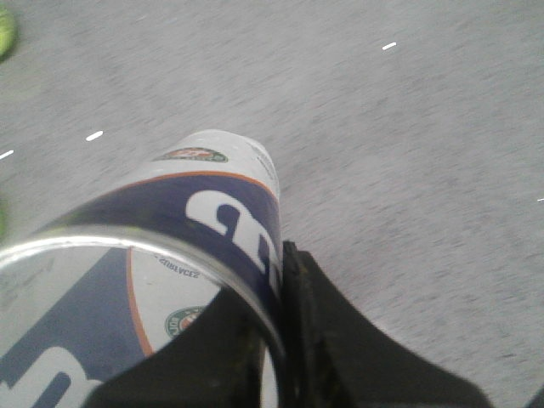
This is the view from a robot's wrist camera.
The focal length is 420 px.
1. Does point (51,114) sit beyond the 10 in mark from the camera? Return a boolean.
true
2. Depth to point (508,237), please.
34.4 cm
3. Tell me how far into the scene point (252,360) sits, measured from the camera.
7.3 cm
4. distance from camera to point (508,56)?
40.3 cm
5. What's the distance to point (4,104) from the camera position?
37.7 cm
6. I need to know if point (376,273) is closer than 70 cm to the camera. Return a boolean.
true
